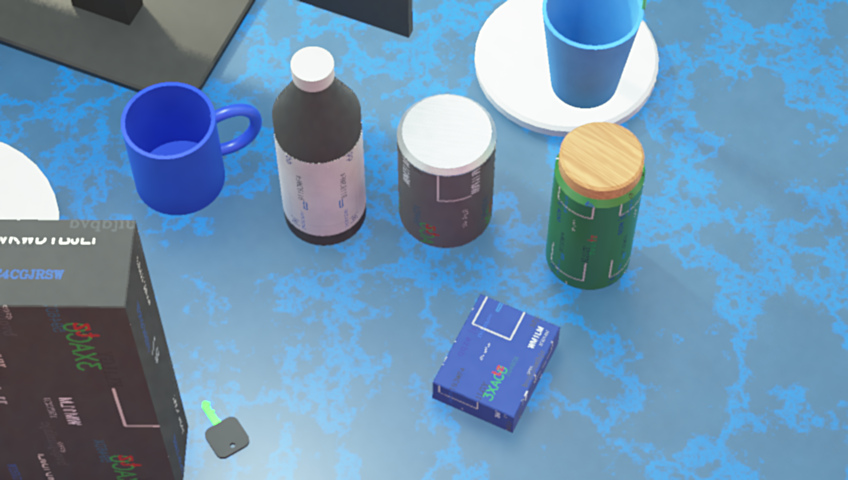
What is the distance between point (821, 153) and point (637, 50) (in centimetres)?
17.3

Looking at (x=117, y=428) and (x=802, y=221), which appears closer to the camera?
(x=117, y=428)

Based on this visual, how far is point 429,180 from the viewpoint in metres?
1.323

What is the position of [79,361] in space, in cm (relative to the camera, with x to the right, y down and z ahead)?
(-21.3, 7.5, 110.9)

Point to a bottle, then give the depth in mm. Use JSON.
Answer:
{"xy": [320, 152], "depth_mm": 1298}

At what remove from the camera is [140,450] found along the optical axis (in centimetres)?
121.8

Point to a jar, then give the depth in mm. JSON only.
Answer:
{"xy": [594, 205], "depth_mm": 1280}

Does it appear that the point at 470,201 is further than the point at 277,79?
No

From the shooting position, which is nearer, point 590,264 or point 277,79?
point 590,264

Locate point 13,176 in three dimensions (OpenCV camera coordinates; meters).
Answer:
(-0.325, -0.050, 1.423)

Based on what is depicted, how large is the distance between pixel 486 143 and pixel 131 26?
0.363m

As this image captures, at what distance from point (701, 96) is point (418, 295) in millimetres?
301

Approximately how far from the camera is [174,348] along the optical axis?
135.9cm

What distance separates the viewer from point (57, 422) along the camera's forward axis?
1.183 m

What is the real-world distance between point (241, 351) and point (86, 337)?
0.283 m

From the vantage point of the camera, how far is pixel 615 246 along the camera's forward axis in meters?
1.331

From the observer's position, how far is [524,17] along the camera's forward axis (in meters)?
1.509

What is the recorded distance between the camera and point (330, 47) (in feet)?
4.954

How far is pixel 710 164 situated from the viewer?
1.447 m
